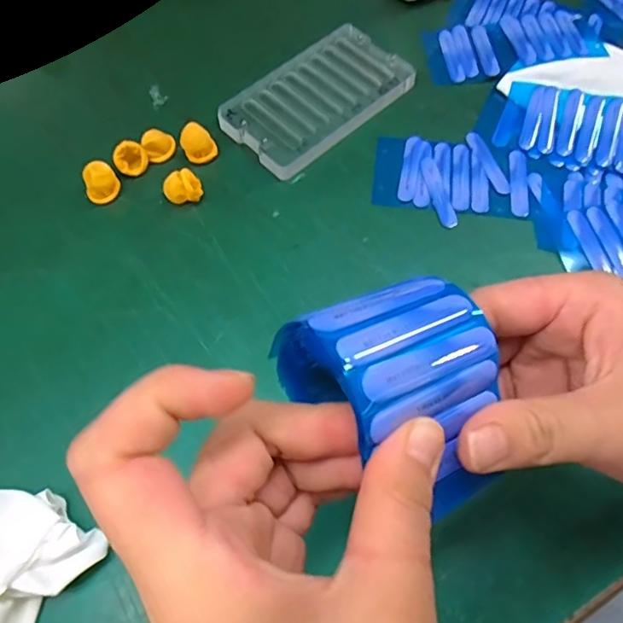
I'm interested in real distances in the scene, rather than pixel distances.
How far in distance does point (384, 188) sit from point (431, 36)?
14.5 centimetres

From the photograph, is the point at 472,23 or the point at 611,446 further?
the point at 472,23

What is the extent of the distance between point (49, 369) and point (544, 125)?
13.14 inches

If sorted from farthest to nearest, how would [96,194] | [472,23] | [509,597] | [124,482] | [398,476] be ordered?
[472,23] → [96,194] → [509,597] → [398,476] → [124,482]

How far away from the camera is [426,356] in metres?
0.156

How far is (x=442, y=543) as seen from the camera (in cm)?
24.1

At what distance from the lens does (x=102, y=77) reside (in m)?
0.370

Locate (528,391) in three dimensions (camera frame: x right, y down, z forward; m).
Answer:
(0.083, 0.030, 0.202)

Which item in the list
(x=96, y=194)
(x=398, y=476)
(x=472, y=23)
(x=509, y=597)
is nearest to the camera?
(x=398, y=476)

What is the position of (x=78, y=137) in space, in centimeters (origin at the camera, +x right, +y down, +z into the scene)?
(-15.3, -11.5, 35.1)

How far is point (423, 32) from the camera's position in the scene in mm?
391

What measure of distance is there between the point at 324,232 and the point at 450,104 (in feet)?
0.448

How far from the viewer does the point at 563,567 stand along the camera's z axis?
237mm

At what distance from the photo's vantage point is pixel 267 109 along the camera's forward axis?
346 millimetres

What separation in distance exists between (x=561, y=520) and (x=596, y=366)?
0.353 ft

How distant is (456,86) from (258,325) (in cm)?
22.3

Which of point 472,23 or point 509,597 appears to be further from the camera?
point 472,23

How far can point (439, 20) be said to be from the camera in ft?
1.305

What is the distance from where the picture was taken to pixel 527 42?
0.372 m

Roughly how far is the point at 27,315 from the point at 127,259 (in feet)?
0.202

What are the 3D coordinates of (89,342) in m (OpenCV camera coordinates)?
(-0.120, 0.017, 0.288)

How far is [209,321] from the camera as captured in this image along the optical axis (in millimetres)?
290

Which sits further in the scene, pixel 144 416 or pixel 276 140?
pixel 276 140
